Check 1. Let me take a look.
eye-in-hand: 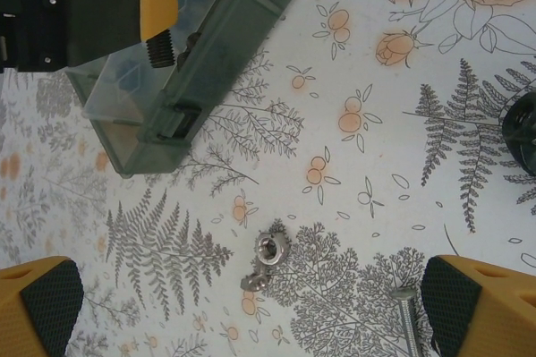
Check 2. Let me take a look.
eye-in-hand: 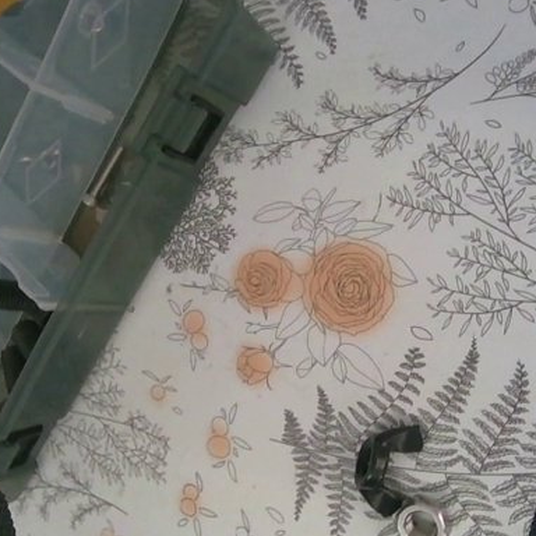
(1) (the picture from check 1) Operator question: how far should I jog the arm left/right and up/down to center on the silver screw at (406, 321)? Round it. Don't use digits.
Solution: Right: seven centimetres / down: seven centimetres.
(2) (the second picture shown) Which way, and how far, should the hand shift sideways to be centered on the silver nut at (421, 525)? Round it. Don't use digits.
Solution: Right: six centimetres.
